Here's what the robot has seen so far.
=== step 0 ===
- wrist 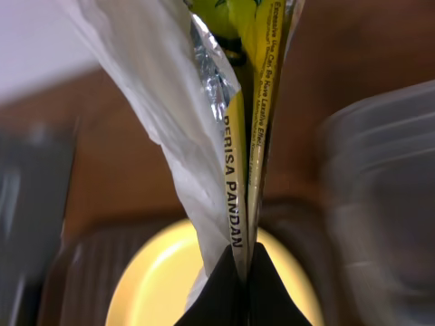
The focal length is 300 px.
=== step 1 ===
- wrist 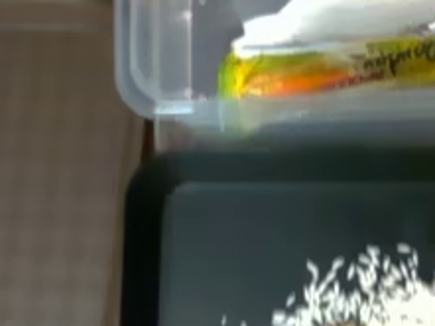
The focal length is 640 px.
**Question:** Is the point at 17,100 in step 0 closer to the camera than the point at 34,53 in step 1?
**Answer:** no

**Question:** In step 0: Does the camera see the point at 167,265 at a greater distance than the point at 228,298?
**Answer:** yes

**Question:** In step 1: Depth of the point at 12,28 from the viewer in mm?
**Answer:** 374

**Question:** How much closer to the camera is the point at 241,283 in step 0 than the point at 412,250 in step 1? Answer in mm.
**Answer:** 247

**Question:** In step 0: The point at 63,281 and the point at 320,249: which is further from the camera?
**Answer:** point at 63,281

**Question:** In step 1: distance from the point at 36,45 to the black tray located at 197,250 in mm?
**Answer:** 152

